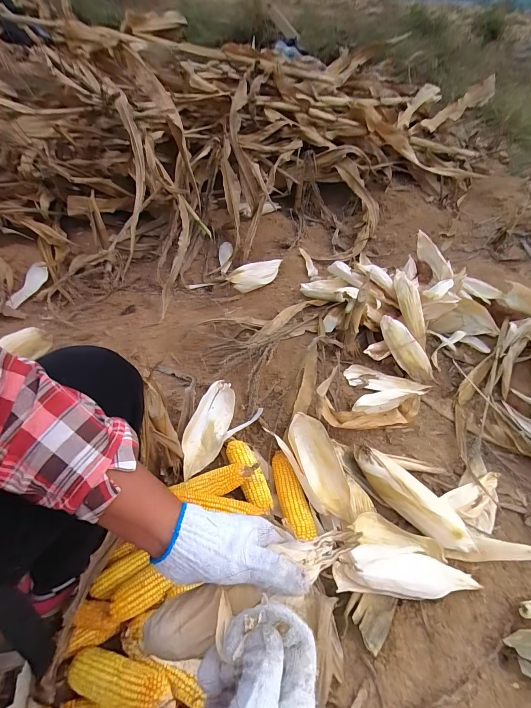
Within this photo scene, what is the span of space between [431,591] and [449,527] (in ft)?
0.40

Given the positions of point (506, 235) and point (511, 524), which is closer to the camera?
point (511, 524)

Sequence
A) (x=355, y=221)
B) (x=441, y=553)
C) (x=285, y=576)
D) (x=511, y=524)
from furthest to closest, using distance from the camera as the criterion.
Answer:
(x=355, y=221)
(x=511, y=524)
(x=441, y=553)
(x=285, y=576)

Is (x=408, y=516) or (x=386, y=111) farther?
(x=386, y=111)

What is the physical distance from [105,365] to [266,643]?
1.112 feet

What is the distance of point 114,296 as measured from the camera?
3.480ft

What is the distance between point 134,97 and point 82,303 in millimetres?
719

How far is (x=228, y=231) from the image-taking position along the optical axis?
1261 mm

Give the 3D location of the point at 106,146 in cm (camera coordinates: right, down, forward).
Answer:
(-50.0, -65.4, 102.0)

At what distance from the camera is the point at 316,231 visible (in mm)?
1366

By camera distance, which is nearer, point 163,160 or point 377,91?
point 163,160

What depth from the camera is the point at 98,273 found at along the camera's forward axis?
1.05 meters

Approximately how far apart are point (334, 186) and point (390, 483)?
4.167 ft

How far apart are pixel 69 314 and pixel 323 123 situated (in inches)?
48.67

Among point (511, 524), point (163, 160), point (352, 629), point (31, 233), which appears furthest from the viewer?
point (163, 160)

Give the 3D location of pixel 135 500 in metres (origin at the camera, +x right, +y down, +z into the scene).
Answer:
(-0.114, 0.129, 0.285)

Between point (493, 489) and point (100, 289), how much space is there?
122.1 cm

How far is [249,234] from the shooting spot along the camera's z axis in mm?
1165

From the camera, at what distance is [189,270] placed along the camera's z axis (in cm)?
115.5

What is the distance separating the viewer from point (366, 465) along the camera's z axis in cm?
68.0

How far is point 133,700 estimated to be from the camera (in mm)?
439

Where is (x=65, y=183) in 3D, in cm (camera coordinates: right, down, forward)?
(-70.8, -60.1, 114.4)

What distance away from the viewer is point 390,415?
0.78m
